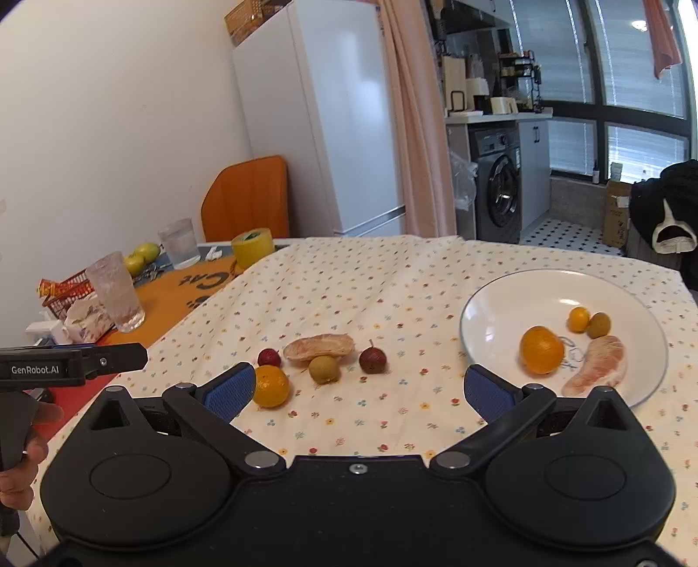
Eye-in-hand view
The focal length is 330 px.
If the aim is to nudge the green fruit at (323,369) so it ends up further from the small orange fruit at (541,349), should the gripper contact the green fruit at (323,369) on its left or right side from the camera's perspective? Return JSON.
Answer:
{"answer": "right"}
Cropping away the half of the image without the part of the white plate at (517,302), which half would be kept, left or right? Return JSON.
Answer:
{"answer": "right"}
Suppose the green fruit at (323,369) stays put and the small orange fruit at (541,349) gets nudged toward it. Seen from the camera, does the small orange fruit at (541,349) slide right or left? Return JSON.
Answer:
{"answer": "left"}
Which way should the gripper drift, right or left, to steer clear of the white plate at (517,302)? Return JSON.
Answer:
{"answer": "left"}
